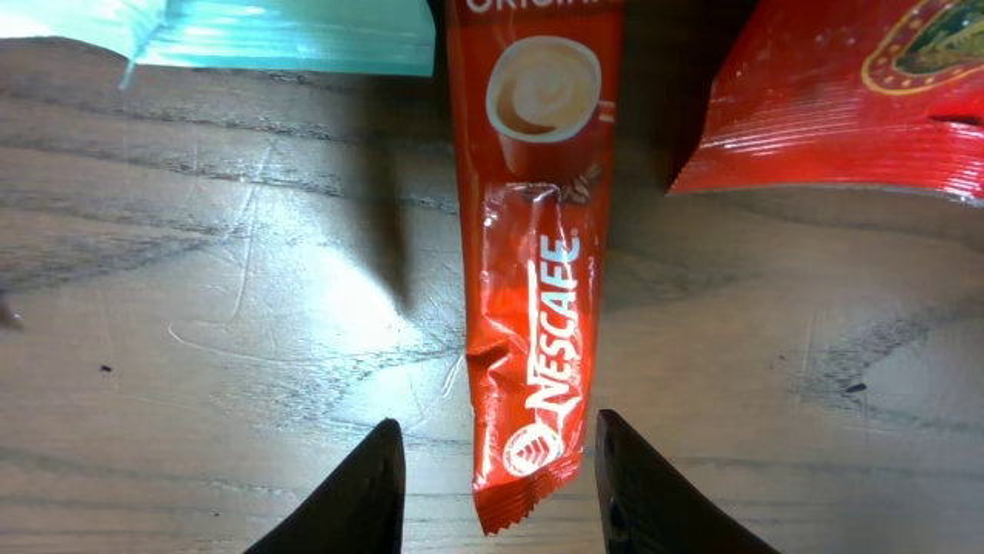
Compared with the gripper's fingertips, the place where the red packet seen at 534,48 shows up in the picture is higher.
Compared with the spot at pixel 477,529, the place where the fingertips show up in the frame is higher.
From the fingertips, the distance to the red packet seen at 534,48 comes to 7.2 cm.
